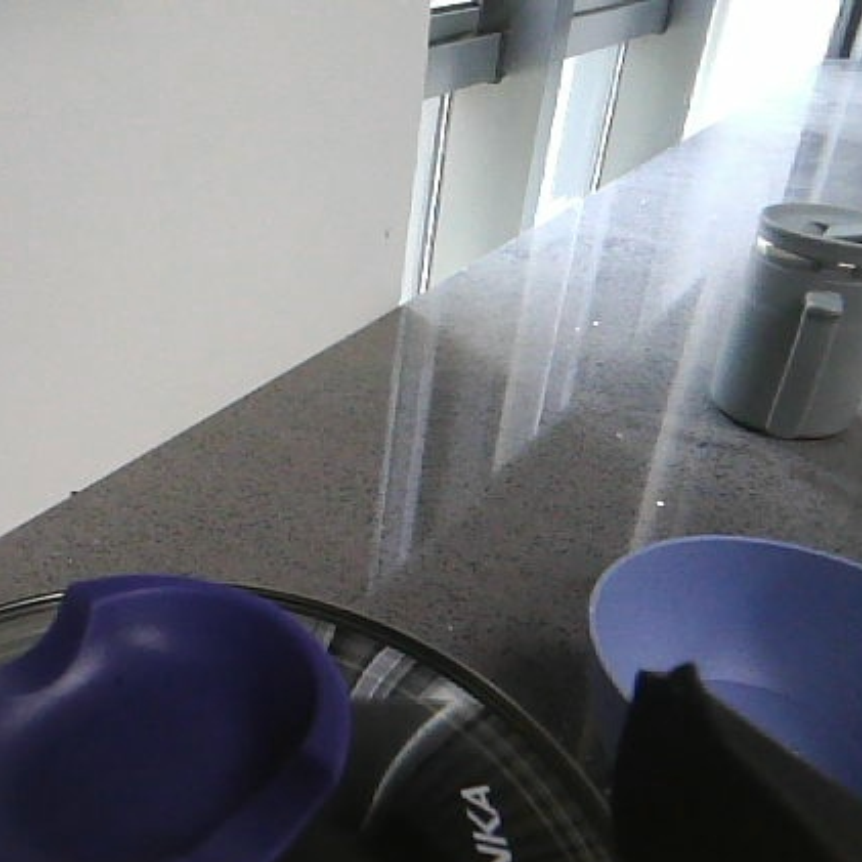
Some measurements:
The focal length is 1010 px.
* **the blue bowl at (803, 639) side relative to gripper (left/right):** right
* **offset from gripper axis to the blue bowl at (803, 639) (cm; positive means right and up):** [20.6, -13.9]
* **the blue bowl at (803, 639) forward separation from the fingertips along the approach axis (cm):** 25.0
